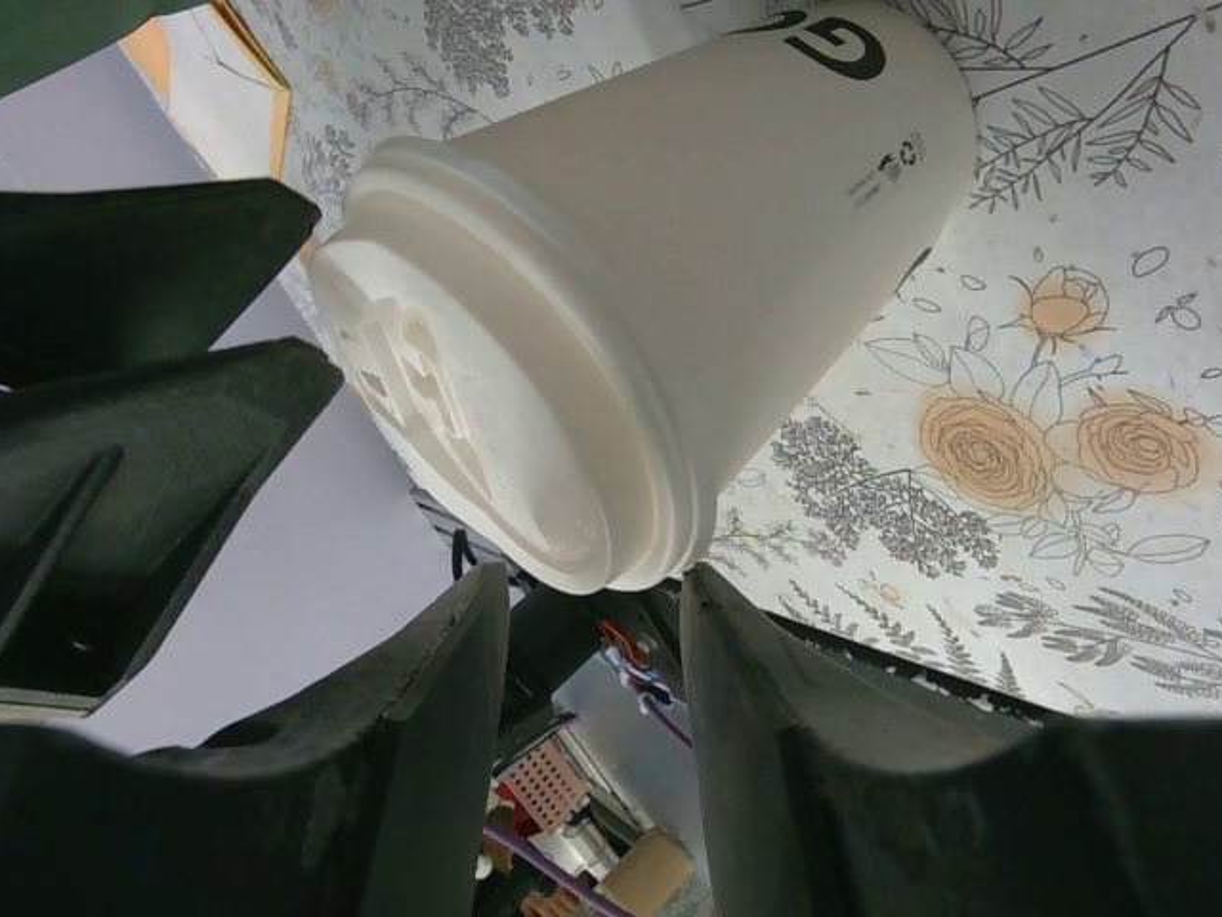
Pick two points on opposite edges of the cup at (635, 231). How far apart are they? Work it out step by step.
Actual size ≈ 6.9 cm
Edge pixels: (493, 125), (822, 371)
Apparent size = √((822 − 493)² + (371 − 125)²) = 411 px
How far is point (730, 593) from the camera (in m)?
0.121
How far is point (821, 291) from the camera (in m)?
0.139
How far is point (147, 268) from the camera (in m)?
0.159
